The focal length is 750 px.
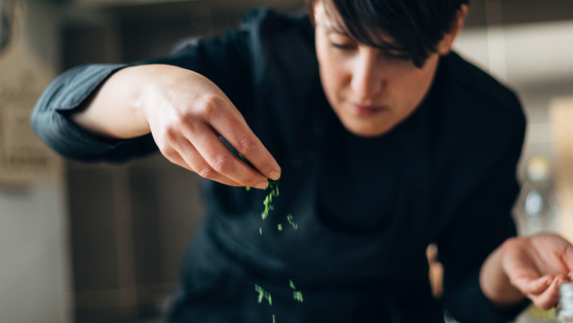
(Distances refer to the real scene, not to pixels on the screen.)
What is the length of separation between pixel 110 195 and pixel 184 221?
25cm

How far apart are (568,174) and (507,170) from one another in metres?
1.11

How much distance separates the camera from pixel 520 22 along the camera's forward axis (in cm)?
235

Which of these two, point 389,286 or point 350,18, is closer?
point 350,18

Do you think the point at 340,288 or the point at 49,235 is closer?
the point at 340,288

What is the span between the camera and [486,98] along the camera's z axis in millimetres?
1156

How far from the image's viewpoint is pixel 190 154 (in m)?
0.69

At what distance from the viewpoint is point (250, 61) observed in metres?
1.14

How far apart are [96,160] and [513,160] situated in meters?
0.63

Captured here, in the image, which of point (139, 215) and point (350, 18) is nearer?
point (350, 18)

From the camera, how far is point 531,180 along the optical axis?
227cm

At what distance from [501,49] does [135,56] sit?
3.95 ft

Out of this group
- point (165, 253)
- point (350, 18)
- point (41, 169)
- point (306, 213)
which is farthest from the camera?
point (165, 253)

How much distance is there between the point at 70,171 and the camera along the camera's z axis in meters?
2.44

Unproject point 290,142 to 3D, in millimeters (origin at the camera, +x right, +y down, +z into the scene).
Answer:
(6, -29, 1151)

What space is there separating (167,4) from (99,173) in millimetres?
584

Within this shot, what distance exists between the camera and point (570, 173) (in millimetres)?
2168

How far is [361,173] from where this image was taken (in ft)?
3.84

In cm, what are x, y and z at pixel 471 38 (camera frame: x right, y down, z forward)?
(59, -39, 237)

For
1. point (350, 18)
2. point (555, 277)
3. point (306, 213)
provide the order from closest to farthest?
1. point (555, 277)
2. point (350, 18)
3. point (306, 213)

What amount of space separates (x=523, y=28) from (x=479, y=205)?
4.44 ft

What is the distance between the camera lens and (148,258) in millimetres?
2497

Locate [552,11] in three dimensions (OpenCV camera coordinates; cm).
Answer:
(83, -47, 233)
